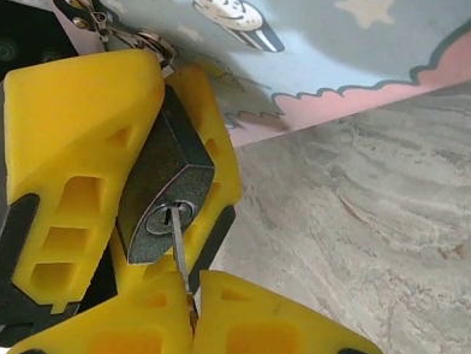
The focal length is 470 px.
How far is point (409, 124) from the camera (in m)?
0.186
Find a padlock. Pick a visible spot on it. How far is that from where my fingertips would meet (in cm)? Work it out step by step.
Where the fingertips would meet: at (191, 299), depth ≈ 9.3 cm
Padlock: at (167, 175), depth ≈ 9.7 cm
Ahead = object depth - fingertip depth = 9.7 - 9.3 = 0.4 cm
Right of the fingertips ≈ -0.5 cm
Down from the fingertips ≈ -2.4 cm
Straight-line distance = √(ahead² + right² + down²) = √(0.4² + (-0.5)² + (-2.4)²) = 2.5 cm
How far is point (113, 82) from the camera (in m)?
0.099
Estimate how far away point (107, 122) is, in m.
0.095
